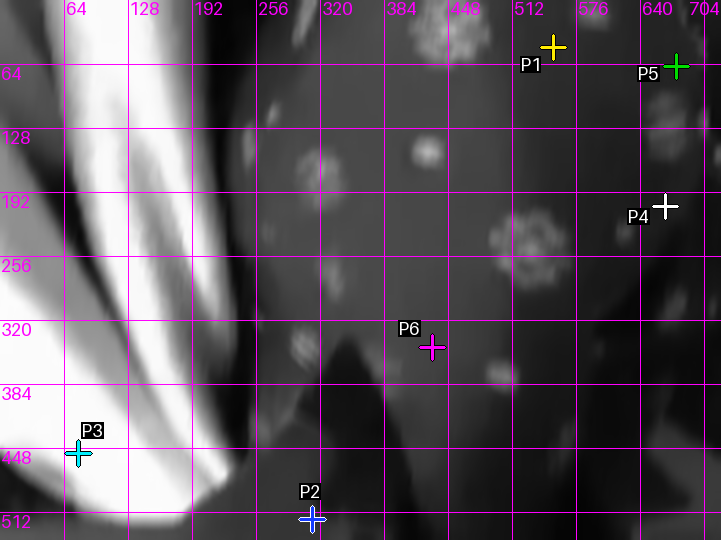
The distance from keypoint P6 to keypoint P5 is 1.4 inches.
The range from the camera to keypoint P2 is 2.4 inches.
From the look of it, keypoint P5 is 3.2 inches from the camera.
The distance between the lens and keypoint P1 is 3.1 inches.
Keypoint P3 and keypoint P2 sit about 4.0 inches from each other.
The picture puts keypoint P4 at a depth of 3.2 inches.
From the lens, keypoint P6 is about 3.1 inches away.
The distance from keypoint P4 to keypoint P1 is 0.7 inches.
